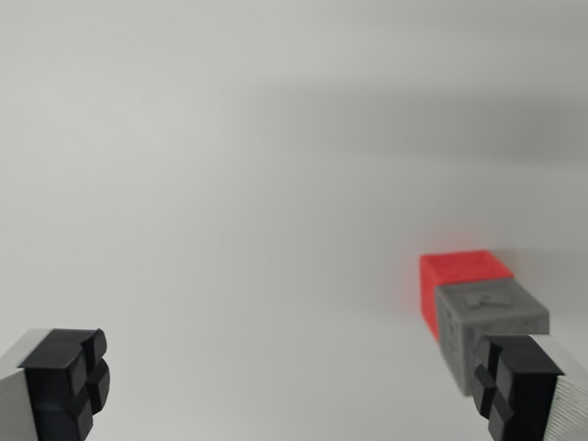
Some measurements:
1. Please estimate how far the spot at pixel (120, 48) lies from the red cube at (455, 280).
The distance from the spot at pixel (120, 48) to the red cube at (455, 280) is 29.3cm.
2. Where in the image can you see a grey cube?
(487, 322)
